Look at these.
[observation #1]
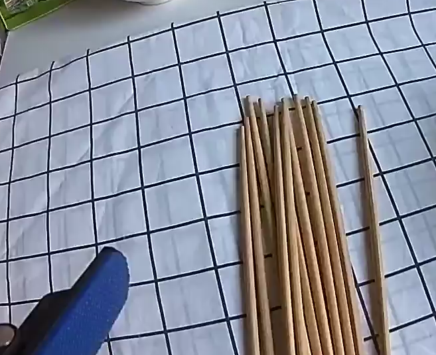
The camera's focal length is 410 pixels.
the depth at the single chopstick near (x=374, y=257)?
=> Roughly 27.1 centimetres from the viewpoint.
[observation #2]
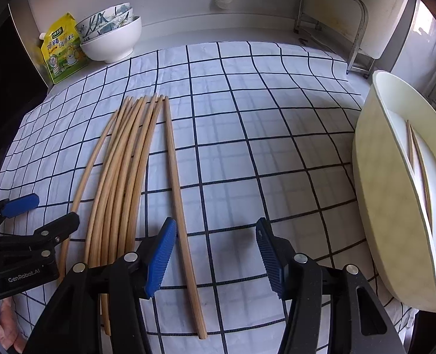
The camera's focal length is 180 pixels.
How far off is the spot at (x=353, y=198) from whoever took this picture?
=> The depth is 13.5 centimetres.
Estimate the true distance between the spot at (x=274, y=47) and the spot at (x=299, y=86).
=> Around 8.0 centimetres.
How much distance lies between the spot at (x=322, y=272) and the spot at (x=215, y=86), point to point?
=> Roughly 21.5 centimetres in a straight line.
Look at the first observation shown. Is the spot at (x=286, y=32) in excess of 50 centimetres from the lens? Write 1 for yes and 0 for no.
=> 0
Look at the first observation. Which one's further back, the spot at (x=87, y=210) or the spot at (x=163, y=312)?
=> Looks like the spot at (x=87, y=210).
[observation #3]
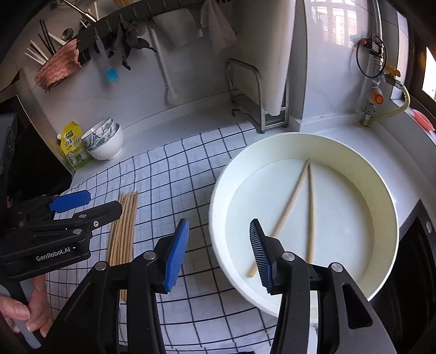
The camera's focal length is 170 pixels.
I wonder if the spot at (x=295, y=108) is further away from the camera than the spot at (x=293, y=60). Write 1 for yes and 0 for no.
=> 1
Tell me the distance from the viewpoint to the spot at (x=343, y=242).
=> The spot at (x=343, y=242) sits about 19.2 centimetres away.
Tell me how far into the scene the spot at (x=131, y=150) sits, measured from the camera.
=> Maybe 46.5 centimetres.
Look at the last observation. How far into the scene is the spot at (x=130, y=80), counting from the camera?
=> It's 38.2 centimetres away.
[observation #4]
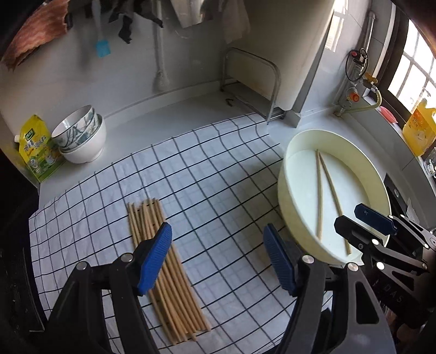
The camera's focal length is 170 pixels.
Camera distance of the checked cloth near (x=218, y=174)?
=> Somewhere near 32.1 centimetres.
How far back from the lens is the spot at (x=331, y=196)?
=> The depth is 28.0 centimetres.
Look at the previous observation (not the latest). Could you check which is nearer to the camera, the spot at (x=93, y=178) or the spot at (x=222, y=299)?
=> Pretty sure it's the spot at (x=222, y=299).
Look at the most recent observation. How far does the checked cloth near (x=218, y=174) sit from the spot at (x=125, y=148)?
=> Straight line: 23.0 centimetres.
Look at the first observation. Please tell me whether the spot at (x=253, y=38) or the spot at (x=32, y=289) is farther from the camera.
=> The spot at (x=253, y=38) sits farther back.
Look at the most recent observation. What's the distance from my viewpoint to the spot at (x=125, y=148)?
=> Looks like 35.1 centimetres.
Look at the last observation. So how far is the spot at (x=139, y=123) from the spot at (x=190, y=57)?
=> Somewhere around 23.1 centimetres.
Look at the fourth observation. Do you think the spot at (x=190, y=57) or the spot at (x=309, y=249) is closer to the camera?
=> Should be the spot at (x=309, y=249).
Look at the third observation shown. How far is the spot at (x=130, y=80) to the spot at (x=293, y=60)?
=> Around 44.9 centimetres.
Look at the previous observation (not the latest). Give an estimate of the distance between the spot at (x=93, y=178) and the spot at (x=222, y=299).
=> Best guess: 46.5 centimetres.
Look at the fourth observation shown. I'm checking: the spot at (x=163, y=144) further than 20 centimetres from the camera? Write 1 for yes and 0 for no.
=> 1
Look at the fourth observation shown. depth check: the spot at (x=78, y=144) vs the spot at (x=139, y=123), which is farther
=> That's the spot at (x=139, y=123).
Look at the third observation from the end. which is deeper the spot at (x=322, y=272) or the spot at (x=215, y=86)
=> The spot at (x=215, y=86), by depth.
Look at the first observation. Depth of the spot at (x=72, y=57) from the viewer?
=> Somewhere near 39.8 centimetres.
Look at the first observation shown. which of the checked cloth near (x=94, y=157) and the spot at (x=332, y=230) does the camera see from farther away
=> The checked cloth near (x=94, y=157), I'd say.
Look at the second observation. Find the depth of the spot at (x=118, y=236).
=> It's 12.4 centimetres away.
